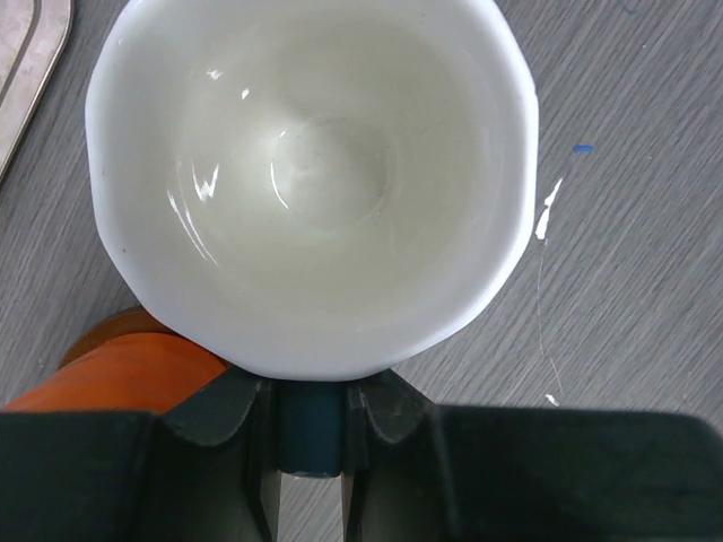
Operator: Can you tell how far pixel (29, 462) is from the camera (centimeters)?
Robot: The depth is 3.0 centimeters.
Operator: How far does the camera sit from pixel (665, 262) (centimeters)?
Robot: It's about 22.8 centimeters away.
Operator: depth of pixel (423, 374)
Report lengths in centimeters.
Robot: Somewhere near 23.1 centimeters.
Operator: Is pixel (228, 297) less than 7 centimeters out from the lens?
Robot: No
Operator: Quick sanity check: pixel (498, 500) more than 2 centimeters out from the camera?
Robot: Yes
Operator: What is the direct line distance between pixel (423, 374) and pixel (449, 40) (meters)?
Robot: Close to 0.171 meters.
